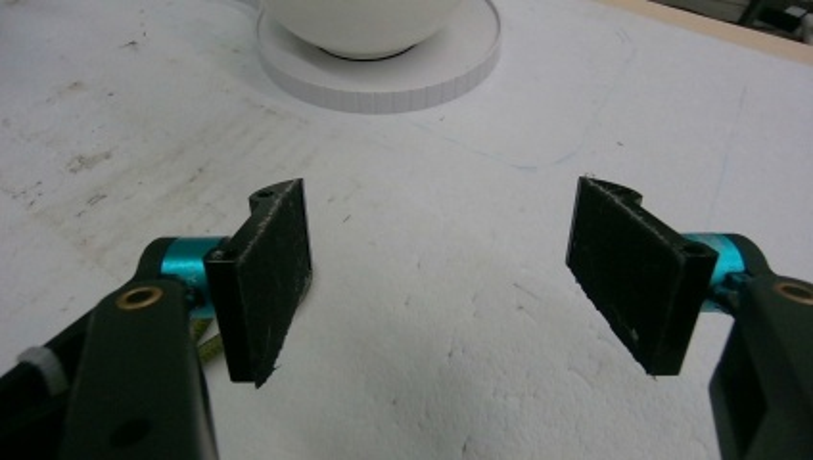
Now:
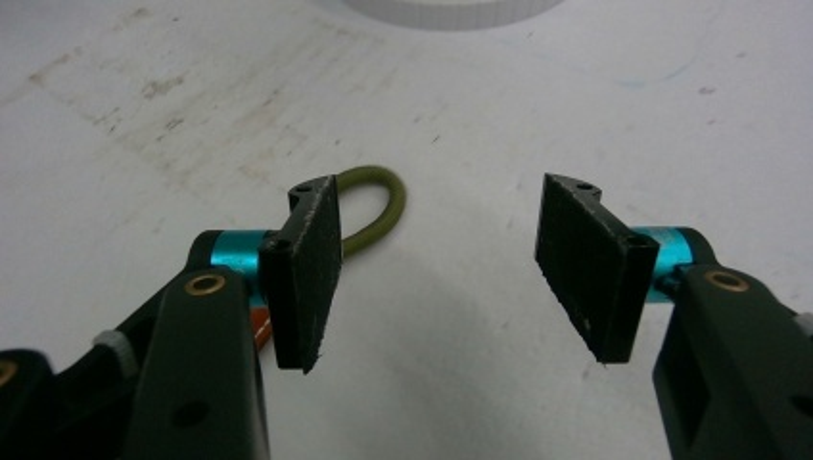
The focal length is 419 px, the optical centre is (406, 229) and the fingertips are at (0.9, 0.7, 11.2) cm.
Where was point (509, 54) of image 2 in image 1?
[420, 137]
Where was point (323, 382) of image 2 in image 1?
out of view
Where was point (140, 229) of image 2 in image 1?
[48, 307]
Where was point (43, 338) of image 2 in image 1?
out of view
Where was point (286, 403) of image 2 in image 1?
out of view
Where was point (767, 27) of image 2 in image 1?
[641, 120]
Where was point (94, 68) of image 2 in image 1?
[21, 140]
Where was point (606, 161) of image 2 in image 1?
[500, 241]
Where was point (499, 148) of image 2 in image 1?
[404, 228]
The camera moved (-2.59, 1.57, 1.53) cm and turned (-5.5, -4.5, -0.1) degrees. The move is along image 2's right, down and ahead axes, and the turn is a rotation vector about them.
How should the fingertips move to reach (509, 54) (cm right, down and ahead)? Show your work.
In image 1: (420, 137)
Lens distortion: small
Corrected for the turn = (420, 137) rotated by (5.5, 4.5, 0.1) degrees = (454, 93)
Shift in x = 454 - 509 = -55 px
Pixels from centre = 454 - 406 = 48 px
Depth = (focal length * move right - pixels from centre * move ahead) / shift = (419 * (-2.59) - 48 * 1.53) / (-55) = (-1085.21 - 73.44) / (-55) = -1158.65 / (-55) = 21.1 cm
Right of the camera = (x - centre x) * depth / focal length = (509 - 406) * 21.1 / 419 = 5.2 cm
Down from the camera = (y - centre y) * depth / focal length = (54 - 229) * 21.1 / 419 = -8.8 cm
From the fingertips = (right, down, depth) - fingertips = (5.2, -8.8, 21.1) - (0.9, 0.7, 11.2) = (4.3, -9.5, 9.9) cm
Between the fingers? no
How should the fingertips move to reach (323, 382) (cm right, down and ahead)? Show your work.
In image 1: out of view, so can't triangulate
Depth ~ 13.6 cm
Right of the camera = (x - centre x) * depth / focal length = (323 - 406) * 13.6 / 419 = -2.7 cm
Down from the camera = (y - centre y) * depth / focal length = (382 - 229) * 13.6 / 419 = 5.0 cm
From the fingertips = (right, down, depth) - fingertips = (-2.7, 5.0, 13.6) - (0.9, 0.7, 11.2) = (-3.6, 4.3, 2.4) cm
Between the fingers? no
